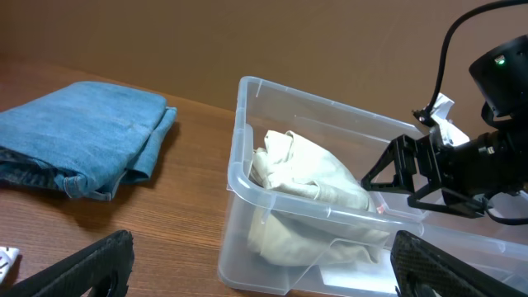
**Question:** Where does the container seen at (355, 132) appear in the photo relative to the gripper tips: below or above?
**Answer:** above

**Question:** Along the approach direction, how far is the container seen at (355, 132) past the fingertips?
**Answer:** 34.8cm

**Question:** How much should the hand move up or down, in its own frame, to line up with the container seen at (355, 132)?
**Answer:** 10.1cm down

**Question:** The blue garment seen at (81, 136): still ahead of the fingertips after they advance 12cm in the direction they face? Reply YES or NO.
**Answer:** YES

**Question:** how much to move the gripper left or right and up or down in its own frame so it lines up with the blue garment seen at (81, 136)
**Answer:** 21.3cm to the left, 5.0cm down

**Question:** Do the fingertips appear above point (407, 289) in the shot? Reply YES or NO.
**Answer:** YES

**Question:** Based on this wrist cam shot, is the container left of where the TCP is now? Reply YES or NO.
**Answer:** NO

